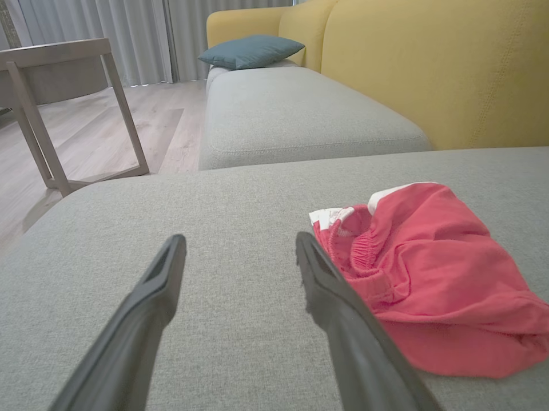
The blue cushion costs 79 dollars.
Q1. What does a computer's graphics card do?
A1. It processes and produces the images that are shown on the screen.

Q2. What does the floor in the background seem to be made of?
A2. It seems to be made of light wood or a wood-look laminate.

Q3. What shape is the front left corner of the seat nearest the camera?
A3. Rounded, like a curve

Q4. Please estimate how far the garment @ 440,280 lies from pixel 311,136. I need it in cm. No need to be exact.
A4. 52 cm

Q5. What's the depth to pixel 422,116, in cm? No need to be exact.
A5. 80 cm

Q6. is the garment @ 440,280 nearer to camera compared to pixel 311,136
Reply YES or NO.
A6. YES

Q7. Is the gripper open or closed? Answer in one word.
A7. Open

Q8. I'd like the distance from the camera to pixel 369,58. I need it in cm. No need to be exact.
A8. 106 cm

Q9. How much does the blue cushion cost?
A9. 79 dollars

